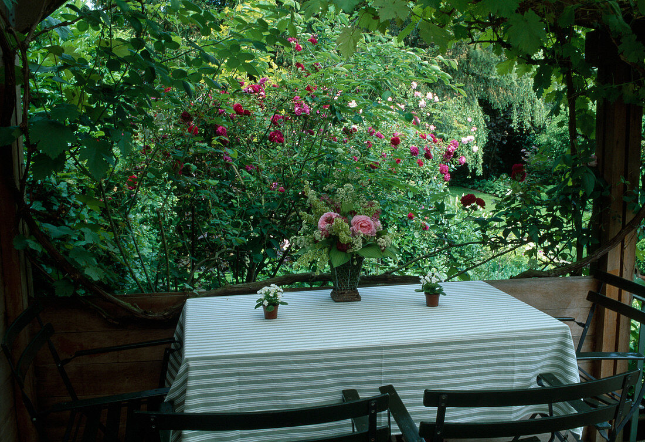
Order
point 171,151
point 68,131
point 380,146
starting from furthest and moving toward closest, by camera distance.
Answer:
point 380,146, point 171,151, point 68,131

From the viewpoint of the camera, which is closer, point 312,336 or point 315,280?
point 312,336

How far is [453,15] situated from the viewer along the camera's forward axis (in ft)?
7.16

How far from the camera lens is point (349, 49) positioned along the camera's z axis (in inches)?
81.1

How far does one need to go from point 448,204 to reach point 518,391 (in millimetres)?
2523

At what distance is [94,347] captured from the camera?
2115 mm

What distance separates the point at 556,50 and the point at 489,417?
1880 millimetres

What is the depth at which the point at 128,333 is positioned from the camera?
2162 millimetres

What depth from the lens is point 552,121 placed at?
5.45 m

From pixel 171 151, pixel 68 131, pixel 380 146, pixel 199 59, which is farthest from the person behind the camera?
pixel 380 146

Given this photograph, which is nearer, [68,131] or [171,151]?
[68,131]

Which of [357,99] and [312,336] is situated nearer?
[312,336]

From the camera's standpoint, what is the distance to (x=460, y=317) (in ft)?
6.02

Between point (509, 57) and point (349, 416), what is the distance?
2285 mm

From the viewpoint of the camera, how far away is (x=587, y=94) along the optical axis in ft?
8.04

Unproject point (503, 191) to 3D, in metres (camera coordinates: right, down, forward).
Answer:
(1.07, -0.18, 2.75)

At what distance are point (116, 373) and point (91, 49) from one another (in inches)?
62.7

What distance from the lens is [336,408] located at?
1.08m

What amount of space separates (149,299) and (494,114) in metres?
6.56

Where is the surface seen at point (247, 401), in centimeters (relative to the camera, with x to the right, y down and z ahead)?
(-24, 57, 148)

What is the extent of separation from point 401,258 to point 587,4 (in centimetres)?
160

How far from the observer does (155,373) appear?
2213mm

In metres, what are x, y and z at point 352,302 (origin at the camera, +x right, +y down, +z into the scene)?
(0.13, 0.35, 2.03)
